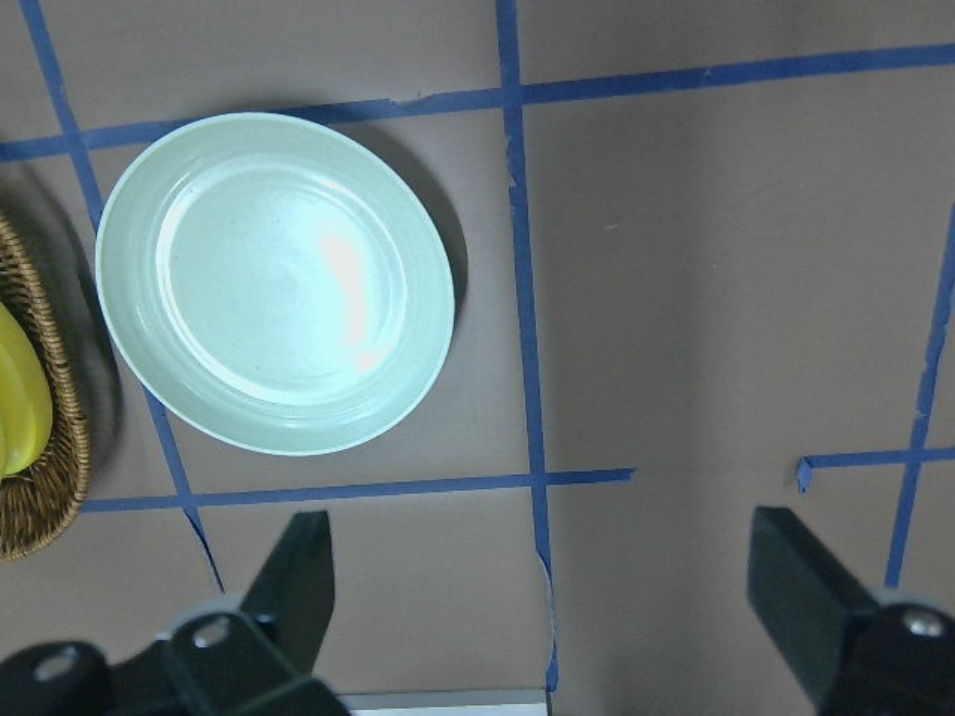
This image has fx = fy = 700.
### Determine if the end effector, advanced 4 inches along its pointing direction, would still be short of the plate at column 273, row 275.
yes

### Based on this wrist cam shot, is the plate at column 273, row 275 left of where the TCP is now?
yes

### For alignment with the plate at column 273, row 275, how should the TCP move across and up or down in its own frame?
left: 5.5 inches, up: 1.4 inches

